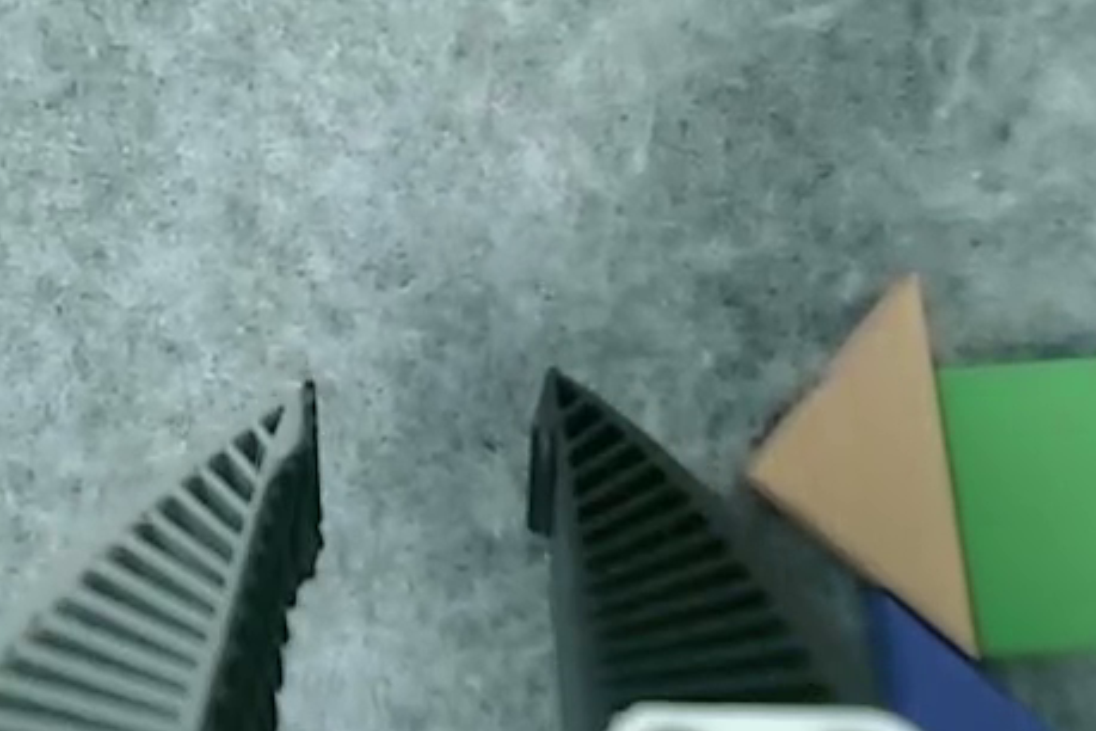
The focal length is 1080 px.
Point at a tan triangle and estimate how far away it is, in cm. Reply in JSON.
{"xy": [856, 462], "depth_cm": 13.7}
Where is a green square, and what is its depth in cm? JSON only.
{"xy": [1073, 455], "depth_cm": 13.4}
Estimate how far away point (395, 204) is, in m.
0.161
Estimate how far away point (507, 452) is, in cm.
15.2
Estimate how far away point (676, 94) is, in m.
0.159
